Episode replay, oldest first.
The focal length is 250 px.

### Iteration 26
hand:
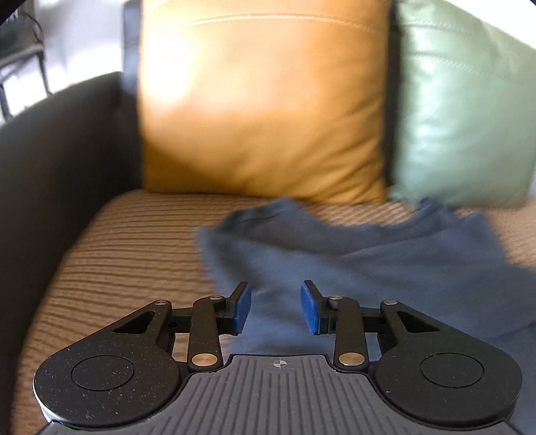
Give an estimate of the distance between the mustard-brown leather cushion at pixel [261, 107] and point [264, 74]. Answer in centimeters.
4.1

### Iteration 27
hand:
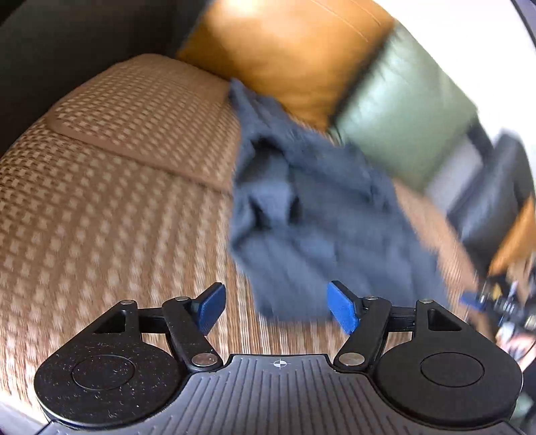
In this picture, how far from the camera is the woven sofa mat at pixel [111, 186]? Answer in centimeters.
20.0
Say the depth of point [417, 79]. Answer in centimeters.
47.8
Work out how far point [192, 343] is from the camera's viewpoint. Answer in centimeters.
6.8
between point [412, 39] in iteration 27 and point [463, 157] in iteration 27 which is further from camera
point [463, 157] in iteration 27
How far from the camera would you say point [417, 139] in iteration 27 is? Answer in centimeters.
59.6
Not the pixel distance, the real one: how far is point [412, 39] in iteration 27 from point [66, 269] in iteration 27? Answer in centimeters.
75.4
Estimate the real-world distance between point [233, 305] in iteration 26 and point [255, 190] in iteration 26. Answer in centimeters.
25.9
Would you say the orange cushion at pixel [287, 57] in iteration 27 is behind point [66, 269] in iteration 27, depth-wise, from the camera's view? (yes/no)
yes
